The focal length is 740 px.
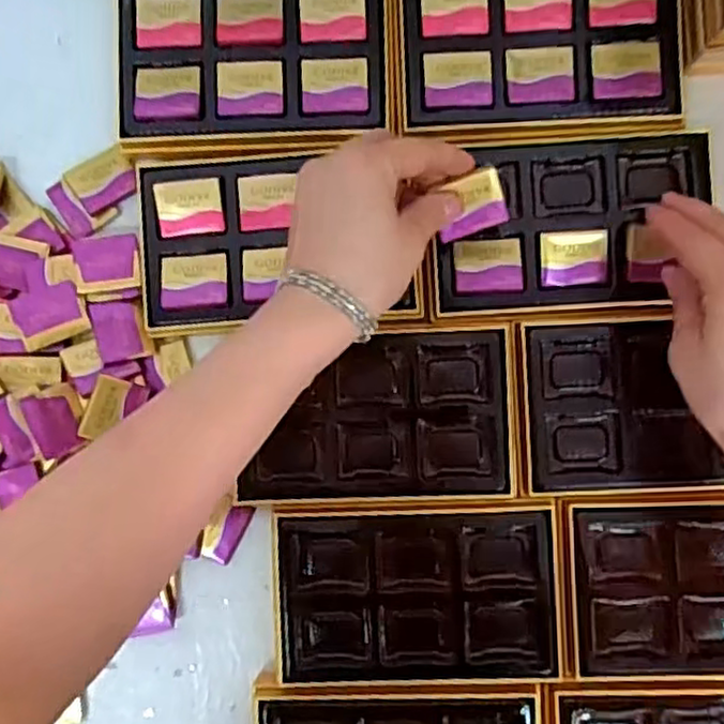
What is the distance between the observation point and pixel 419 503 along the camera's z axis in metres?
0.439

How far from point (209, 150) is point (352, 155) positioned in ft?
0.455

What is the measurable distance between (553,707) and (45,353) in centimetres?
36.4

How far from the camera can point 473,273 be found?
1.417ft

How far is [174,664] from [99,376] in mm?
188

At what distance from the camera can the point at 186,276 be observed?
0.442 metres

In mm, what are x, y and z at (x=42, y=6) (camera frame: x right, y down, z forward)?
(-208, -232, 484)

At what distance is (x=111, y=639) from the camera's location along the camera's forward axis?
295mm

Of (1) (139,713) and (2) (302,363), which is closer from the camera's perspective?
(2) (302,363)

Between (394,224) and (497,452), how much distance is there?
16.0cm

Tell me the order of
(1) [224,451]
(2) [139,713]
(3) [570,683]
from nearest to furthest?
(1) [224,451] → (3) [570,683] → (2) [139,713]

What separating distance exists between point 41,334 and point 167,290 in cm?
8.1

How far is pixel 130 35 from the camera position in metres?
0.449

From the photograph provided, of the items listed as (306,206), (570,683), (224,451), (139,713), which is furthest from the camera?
(139,713)

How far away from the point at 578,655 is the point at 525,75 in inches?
13.29

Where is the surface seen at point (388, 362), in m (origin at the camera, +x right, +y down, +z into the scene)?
(0.016, 0.000, 0.439)

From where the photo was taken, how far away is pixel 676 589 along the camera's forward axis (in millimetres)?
423

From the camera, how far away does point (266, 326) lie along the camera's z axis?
1.049ft

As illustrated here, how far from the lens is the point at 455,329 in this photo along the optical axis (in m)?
0.436

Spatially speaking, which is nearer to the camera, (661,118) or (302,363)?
(302,363)

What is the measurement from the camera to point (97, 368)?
1.475 ft

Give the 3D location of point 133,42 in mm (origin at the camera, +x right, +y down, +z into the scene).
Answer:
(-138, -193, 449)

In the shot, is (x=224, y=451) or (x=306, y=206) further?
(x=306, y=206)
